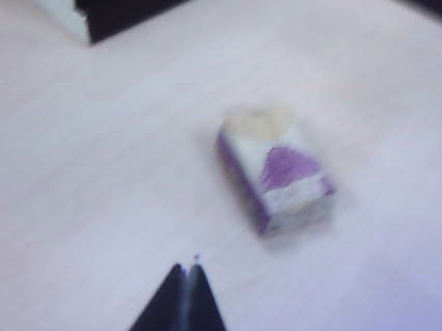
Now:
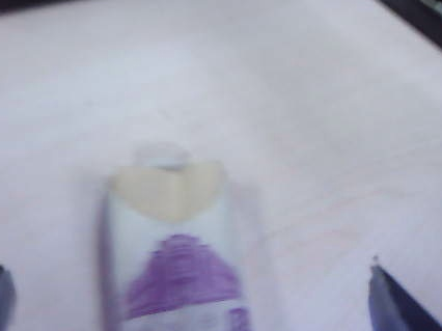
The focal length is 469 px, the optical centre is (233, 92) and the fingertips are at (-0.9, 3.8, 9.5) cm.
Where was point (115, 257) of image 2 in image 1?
[244, 164]
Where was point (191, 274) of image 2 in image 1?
[291, 165]
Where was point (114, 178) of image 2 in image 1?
[224, 124]
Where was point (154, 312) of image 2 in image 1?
[277, 187]
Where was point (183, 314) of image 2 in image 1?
[293, 186]
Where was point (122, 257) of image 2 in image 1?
[248, 163]
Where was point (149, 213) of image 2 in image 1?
[255, 138]
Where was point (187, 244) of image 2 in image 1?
[283, 151]
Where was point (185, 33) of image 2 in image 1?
[226, 29]
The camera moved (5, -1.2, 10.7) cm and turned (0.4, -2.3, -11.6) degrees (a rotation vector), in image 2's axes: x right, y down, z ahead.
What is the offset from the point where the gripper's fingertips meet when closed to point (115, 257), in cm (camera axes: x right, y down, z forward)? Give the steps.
Same point in image 1: (244, 164)
Lens distortion: small
With the camera's turn undone = (244, 164) rotated by (-0.4, 2.3, 11.6) degrees = (248, 170)
Parallax in x = 248 − 115 = 133 px
Pixels from centre = 248 − 233 = 15 px
Depth = (focal length × move right − pixels from centre × move ahead) ÷ parallax = (469 × 5 − 15 × 10.7) ÷ 133 = (2345 − 160.5) ÷ 133 = 2184.5 ÷ 133 = 16.4 cm
Right of the camera = (x − centre x) × depth ÷ focal length = (115 − 233) × 16.4 ÷ 469 = -4.1 cm
Down from the camera = (y − centre y) × depth ÷ focal length = (257 − 92) × 16.4 ÷ 469 = 5.8 cm
From the fingertips = (right, down, depth) − fingertips = (-4.1, 5.8, 16.4) − (-0.9, 3.8, 9.5) = (-3.2, 2.0, 6.9) cm
Is that point where the fingertips would close? no
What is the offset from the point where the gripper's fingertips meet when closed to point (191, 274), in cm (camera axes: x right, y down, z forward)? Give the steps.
Same point in image 1: (291, 165)
Lens distortion: small
With the camera's turn undone = (291, 165) rotated by (-0.4, 2.3, 11.6) degrees = (294, 181)
Parallax in x = 294 − 191 = 103 px
Pixels from centre = 294 − 233 = 61 px
Depth = (focal length × move right − pixels from centre × move ahead) ÷ parallax = (469 × 5 − 61 × 10.7) ÷ 103 = (2345 − 652.7) ÷ 103 = 1692.3 ÷ 103 = 16.4 cm
Right of the camera = (x − centre x) × depth ÷ focal length = (191 − 233) × 16.4 ÷ 469 = -1.5 cm
Down from the camera = (y − centre y) × depth ÷ focal length = (274 − 92) × 16.4 ÷ 469 = 6.4 cm
From the fingertips = (right, down, depth) − fingertips = (-1.5, 6.4, 16.4) − (-0.9, 3.8, 9.5) = (-0.6, 2.6, 6.9) cm
Is that point where the fingertips would close? no
